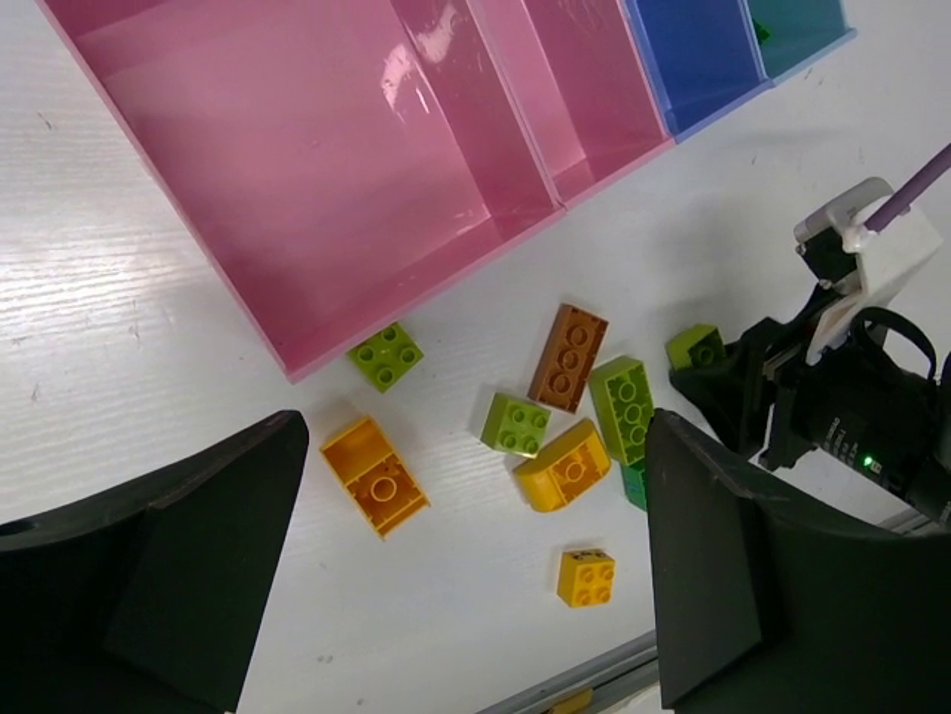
The gripper needs to line up with the blue bin near (699, 43); what side-to-side move does that take?
Answer:
The left/right displacement of the blue bin near (699, 43) relative to the tool tip is 134 millimetres right.
How far does the TCP still need to travel forward to reach the level of the blue bin near (699, 43)?
Answer:
The forward offset of the blue bin near (699, 43) from the gripper's fingertips along the approach axis is 276 millimetres.
